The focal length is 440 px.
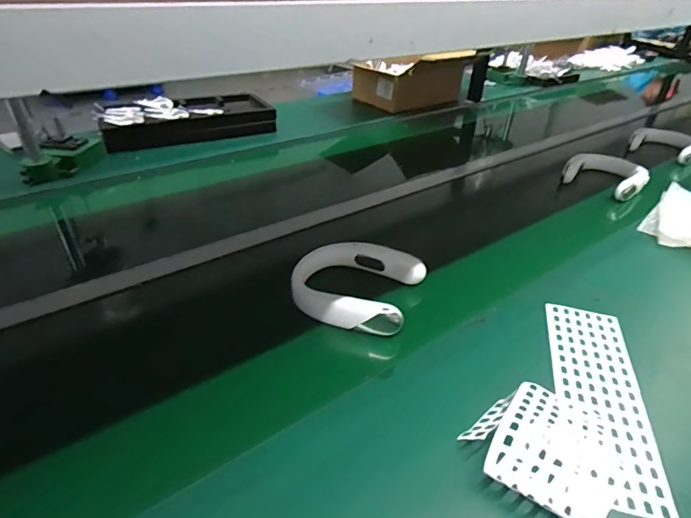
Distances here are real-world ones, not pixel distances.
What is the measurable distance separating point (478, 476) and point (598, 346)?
311 mm

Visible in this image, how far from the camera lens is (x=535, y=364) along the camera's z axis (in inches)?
24.29

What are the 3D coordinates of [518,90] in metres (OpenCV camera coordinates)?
(0.791, -0.761, 2.055)

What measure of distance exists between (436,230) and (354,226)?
621mm

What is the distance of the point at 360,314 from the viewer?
0.658 meters

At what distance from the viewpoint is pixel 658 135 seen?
141.2 centimetres

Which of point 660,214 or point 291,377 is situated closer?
point 291,377

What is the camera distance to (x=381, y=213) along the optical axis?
5.556 feet

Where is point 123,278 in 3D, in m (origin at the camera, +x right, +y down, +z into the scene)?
(-0.383, 0.036, 0.775)

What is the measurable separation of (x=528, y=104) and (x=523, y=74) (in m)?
0.148

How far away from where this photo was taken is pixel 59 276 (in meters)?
1.188

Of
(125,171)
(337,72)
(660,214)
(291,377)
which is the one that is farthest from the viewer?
(337,72)

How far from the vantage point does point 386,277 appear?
785mm

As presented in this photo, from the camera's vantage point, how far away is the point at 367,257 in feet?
2.582

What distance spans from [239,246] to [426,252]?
137.8 centimetres

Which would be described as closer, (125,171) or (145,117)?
(125,171)

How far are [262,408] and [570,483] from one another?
0.396m

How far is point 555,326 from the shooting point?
688 mm

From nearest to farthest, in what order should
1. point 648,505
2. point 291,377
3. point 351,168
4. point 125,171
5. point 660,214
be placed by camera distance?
1. point 648,505
2. point 291,377
3. point 660,214
4. point 125,171
5. point 351,168

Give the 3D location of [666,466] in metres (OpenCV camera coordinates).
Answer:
(0.375, 0.243, 0.496)

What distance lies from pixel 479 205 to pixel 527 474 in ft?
5.673

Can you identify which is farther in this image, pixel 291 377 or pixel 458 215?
pixel 458 215

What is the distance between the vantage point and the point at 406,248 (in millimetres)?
2025
